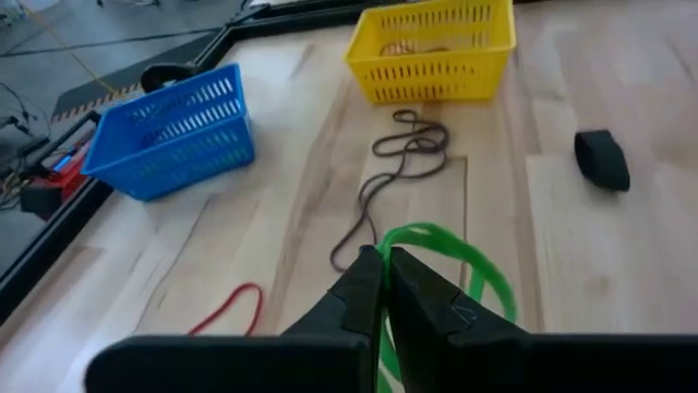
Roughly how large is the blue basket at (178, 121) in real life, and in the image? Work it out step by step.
True span ≈ 15.0 cm
Edges: (82, 171), (246, 111)
Span in the image = sqrt((246 - 82)^2 + (171 - 111)^2) = 175 px
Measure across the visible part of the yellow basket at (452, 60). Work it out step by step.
True span ≈ 14.9 cm
Edges: (346, 53), (512, 47)
Span in the image = sqrt((512 - 346)^2 + (53 - 47)^2) = 166 px
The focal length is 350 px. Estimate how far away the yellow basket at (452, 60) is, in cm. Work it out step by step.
Depth = focal length * true span / span in the image = 350 * 14.9 / 166 = 31.4 cm
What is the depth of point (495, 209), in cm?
25.4
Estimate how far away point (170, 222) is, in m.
0.322
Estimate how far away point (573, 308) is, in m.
0.199
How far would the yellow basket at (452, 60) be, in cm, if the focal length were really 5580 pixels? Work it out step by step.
Depth = focal length * true span / span in the image = 5580 * 14.9 / 166 = 500.9 cm
